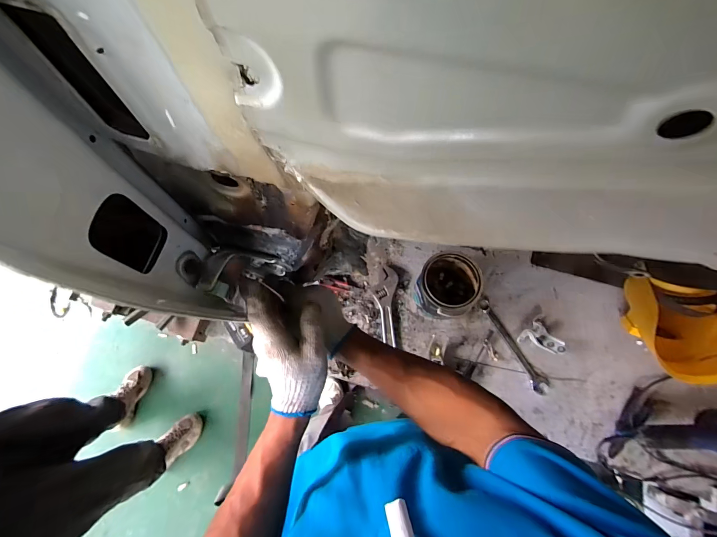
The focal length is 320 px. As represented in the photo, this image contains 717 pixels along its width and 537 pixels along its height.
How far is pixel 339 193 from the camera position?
0.542 feet

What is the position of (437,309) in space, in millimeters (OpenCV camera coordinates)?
(205, 105, 839)

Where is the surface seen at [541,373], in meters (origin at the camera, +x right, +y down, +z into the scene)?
(0.499, 0.286, 0.882)

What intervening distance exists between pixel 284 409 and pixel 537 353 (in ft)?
2.566

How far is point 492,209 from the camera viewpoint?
0.465 ft

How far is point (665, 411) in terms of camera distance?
32.29 inches

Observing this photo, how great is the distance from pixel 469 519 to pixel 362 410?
111.1 centimetres

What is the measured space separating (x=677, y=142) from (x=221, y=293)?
1.178 feet

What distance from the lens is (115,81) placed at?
0.153 m

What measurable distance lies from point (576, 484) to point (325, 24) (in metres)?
0.365

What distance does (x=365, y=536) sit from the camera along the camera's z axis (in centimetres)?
26.1

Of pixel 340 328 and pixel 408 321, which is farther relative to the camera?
pixel 408 321

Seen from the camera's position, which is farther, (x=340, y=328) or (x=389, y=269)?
(x=389, y=269)

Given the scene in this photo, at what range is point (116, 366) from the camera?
1.485m

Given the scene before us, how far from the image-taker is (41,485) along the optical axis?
676mm

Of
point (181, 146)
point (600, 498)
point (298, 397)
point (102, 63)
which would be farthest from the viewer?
point (298, 397)

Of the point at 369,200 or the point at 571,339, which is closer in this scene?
the point at 369,200

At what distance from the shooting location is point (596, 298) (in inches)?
36.02

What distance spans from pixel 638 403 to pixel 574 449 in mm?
210

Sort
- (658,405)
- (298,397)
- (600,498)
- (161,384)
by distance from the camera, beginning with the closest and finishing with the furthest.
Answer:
(600,498) → (298,397) → (658,405) → (161,384)

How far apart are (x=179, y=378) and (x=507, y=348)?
135.7cm

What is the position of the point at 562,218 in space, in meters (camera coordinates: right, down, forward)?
(0.083, -0.020, 0.132)

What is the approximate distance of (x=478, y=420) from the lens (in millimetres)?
375
